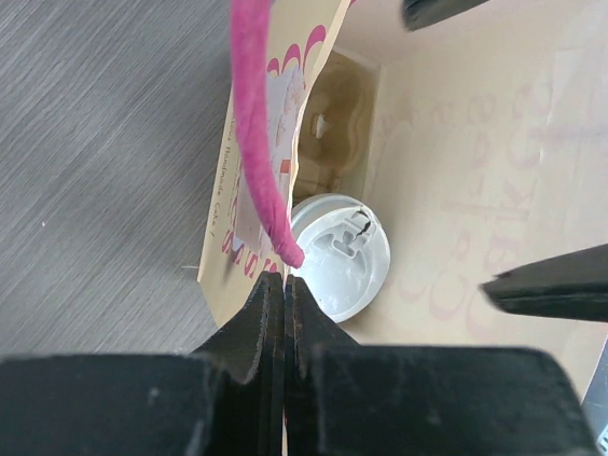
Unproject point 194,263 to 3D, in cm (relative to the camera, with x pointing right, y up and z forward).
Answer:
(-9.7, -3.1, 37.2)

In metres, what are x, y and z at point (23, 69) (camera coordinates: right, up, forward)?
(-0.213, 0.120, 0.312)

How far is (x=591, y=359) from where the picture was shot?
185 mm

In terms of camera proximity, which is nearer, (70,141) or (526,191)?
(526,191)

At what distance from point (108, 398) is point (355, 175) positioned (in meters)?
0.340

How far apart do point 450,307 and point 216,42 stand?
280 millimetres

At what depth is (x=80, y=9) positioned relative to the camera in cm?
31.9

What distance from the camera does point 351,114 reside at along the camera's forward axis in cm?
36.0

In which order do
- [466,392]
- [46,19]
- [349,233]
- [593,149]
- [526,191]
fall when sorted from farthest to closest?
[46,19]
[349,233]
[526,191]
[593,149]
[466,392]

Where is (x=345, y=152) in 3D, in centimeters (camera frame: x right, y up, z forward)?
(3.5, 6.4, 36.3)

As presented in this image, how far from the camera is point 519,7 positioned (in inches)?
8.32

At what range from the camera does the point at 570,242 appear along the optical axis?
19.9 centimetres

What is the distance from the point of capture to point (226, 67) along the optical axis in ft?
1.182

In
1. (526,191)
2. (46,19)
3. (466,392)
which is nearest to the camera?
(466,392)

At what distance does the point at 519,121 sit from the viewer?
0.700 ft

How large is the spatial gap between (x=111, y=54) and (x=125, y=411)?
14.31 inches

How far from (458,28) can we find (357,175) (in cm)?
13.9

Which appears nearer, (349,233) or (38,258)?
(349,233)

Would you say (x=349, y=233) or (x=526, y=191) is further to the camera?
(x=349, y=233)

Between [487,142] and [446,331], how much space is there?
110 millimetres

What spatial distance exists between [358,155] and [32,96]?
0.260m

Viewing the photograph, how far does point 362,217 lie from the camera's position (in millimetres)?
287

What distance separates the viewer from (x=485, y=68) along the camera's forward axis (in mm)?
233
